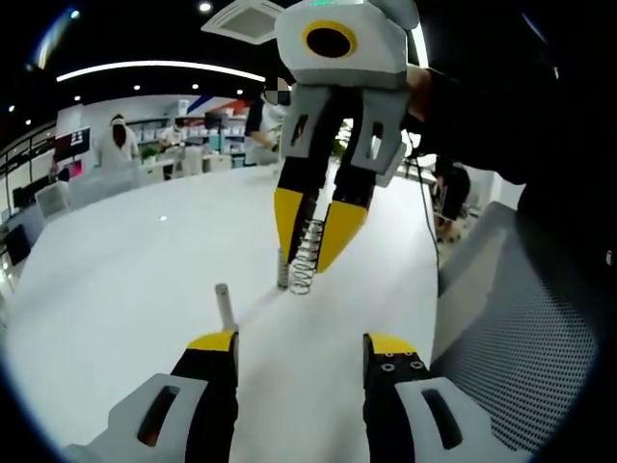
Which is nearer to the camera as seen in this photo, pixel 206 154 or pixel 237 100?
pixel 206 154

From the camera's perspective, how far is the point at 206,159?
248.0 centimetres

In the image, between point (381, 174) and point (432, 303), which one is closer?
point (381, 174)

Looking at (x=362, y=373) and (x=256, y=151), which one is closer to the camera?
(x=362, y=373)

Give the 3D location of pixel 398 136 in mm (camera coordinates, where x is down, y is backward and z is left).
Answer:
(-62, -103, -55)

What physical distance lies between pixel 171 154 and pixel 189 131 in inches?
68.66

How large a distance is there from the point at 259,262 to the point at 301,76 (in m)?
0.250

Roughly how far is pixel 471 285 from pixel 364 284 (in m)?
0.177

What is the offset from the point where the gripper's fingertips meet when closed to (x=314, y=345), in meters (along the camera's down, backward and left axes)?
(0.044, -0.061, -0.004)

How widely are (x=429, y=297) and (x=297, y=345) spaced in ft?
0.663

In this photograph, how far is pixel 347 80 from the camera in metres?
0.102

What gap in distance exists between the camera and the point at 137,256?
0.864ft

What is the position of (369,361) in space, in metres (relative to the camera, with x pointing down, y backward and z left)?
(0.058, -0.081, -0.030)

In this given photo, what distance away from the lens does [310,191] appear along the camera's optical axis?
0.425 ft

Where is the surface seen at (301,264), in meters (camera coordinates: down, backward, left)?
(0.017, -0.133, 0.004)

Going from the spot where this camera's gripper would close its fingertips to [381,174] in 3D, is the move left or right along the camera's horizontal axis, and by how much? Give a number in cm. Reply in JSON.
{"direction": "right", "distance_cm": 4.0}

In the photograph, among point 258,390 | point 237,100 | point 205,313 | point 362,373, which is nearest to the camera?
point 258,390

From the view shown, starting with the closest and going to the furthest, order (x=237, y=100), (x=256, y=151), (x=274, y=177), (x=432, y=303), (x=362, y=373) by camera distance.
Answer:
(x=362, y=373) → (x=432, y=303) → (x=274, y=177) → (x=256, y=151) → (x=237, y=100)

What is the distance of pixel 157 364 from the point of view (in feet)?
0.396

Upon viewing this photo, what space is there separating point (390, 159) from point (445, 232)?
3.671 meters

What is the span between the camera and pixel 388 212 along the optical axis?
61.3cm

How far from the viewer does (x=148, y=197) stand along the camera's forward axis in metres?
0.595

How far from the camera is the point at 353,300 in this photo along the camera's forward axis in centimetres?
24.1

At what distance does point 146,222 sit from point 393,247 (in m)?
0.579

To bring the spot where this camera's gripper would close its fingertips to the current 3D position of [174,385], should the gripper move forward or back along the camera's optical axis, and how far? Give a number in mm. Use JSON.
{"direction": "back", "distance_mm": 67}

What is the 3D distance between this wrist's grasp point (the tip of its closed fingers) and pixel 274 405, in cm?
7.5

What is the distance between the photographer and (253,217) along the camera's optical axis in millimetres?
465
